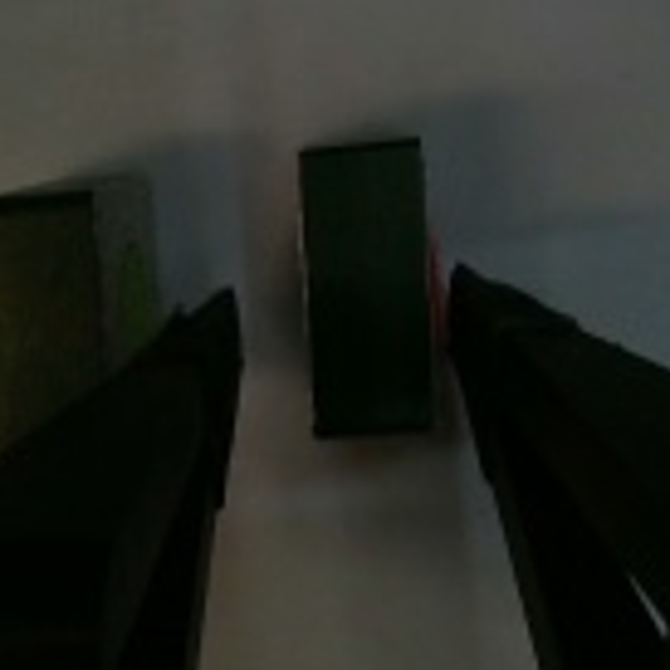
(1) How much is the distance from pixel (124, 158) to pixel (154, 515)? (Unit: centimetres) Use a full sentence.
Solution: The straight-line distance between pixel (124, 158) and pixel (154, 515) is 8.1 cm.
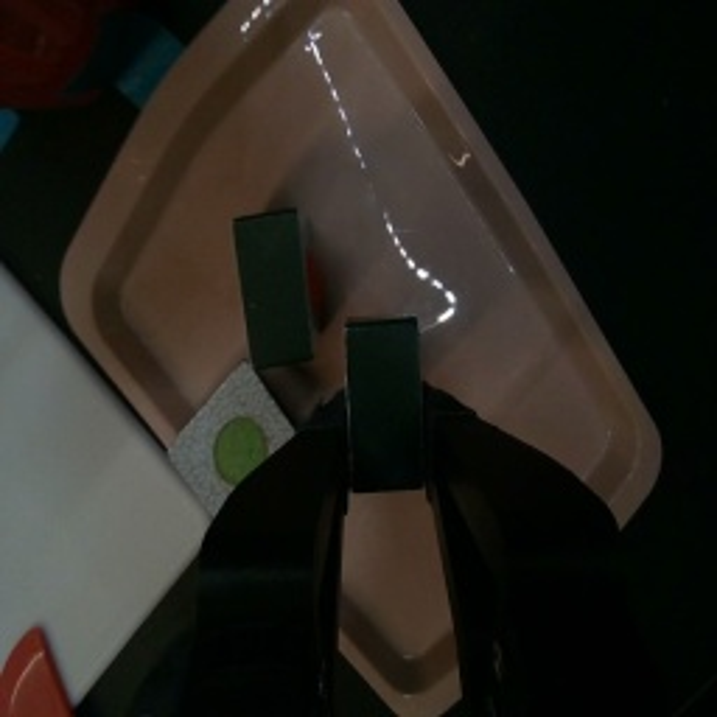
(2) How much is the distance from pixel (609, 438) to pixel (49, 253)? (Unit: centimetres) Use a full sentence.
Solution: The straight-line distance between pixel (609, 438) and pixel (49, 253) is 23.7 cm.
